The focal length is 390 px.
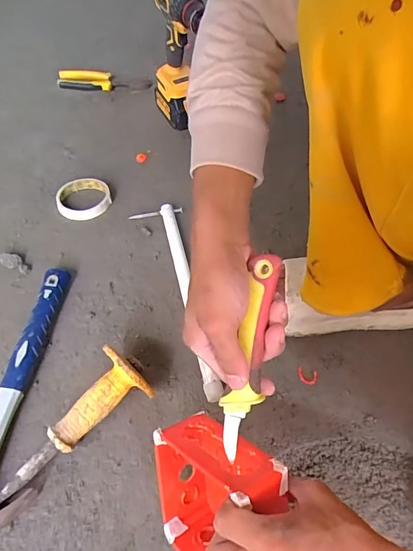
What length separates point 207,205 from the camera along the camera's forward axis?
300 millimetres

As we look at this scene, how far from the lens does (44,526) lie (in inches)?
16.24

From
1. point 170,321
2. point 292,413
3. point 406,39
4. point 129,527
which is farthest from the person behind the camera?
point 170,321

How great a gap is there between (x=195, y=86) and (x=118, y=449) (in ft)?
1.32

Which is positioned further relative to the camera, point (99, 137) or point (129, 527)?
point (99, 137)

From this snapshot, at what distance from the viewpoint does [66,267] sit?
60.4 centimetres

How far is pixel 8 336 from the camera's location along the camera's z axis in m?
0.53

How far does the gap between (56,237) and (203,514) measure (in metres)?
0.46

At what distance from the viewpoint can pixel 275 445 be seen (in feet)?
1.54

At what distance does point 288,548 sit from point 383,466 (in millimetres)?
249

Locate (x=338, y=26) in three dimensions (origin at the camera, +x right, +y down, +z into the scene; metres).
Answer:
(0.068, -0.128, 0.198)

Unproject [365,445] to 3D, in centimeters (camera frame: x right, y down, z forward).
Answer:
(19.2, 20.5, 46.6)

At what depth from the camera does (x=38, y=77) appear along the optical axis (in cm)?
90.7

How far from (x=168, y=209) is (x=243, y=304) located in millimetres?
407

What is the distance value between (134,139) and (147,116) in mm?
84

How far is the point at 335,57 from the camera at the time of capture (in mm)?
212

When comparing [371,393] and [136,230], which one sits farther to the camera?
[136,230]

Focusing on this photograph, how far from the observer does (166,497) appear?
39.7 centimetres

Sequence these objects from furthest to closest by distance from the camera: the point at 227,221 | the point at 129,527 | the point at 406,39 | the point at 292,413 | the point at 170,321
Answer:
the point at 170,321
the point at 292,413
the point at 129,527
the point at 227,221
the point at 406,39

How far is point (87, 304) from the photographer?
1.876 ft

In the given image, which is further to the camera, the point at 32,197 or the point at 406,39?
the point at 32,197

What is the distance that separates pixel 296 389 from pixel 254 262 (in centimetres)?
27.3

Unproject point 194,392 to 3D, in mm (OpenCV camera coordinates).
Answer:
(-16, 154, 506)
